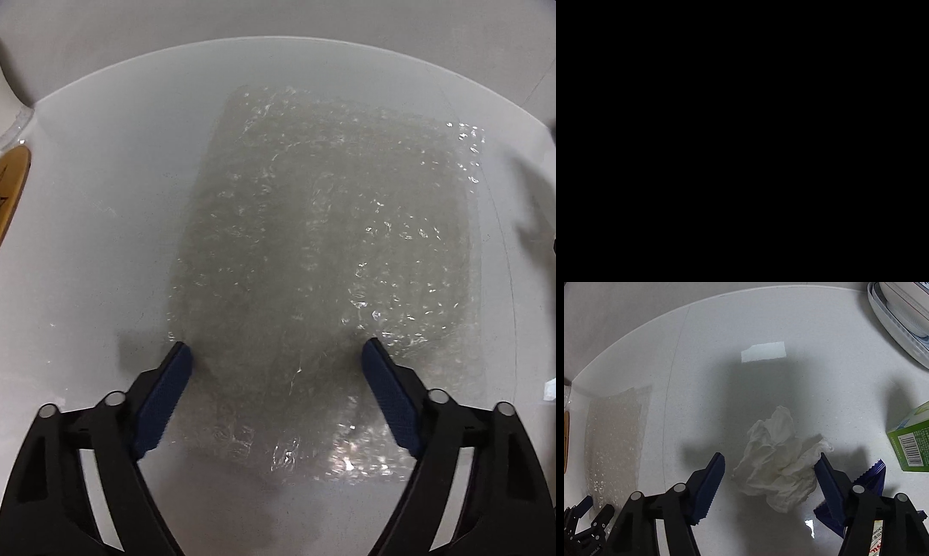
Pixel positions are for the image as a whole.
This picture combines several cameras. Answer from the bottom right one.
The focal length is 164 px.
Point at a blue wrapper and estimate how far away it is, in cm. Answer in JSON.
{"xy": [873, 475], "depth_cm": 9.9}
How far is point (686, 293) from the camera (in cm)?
18.0
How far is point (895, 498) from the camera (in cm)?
5.9
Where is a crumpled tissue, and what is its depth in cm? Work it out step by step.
Pixel: (780, 454)
Edge pixels: (748, 441), (816, 478)
Size in pixels = sqrt((816 - 748)**2 + (478 - 441)**2) = 77 px
Physical size ~ 5.2 cm
Depth = focal length * physical size / size in pixels = 164 * 5.2 / 77 = 11.1 cm
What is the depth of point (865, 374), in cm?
15.2
